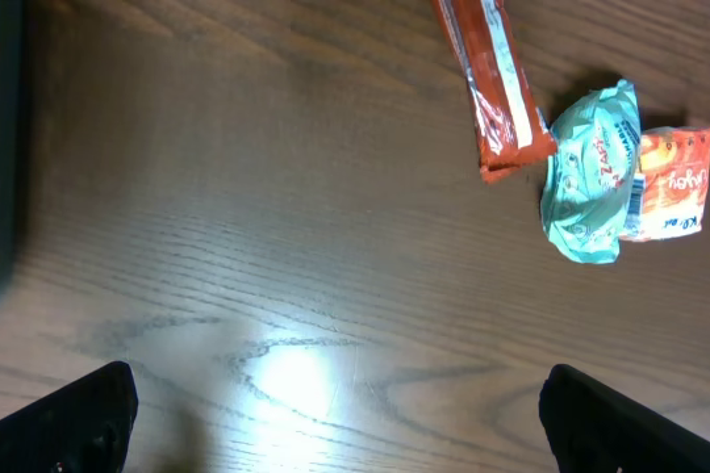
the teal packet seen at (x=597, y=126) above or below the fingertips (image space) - Above.
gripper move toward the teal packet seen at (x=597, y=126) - 16.2 centimetres right, then 1.8 centimetres up, then 19.4 centimetres forward.
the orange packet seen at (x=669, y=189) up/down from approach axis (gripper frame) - 2.2 centimetres down.
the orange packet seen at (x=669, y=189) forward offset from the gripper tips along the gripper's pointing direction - 19.2 centimetres.
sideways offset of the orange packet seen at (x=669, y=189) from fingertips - 22.0 centimetres right.
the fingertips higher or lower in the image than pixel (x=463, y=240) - Lower.
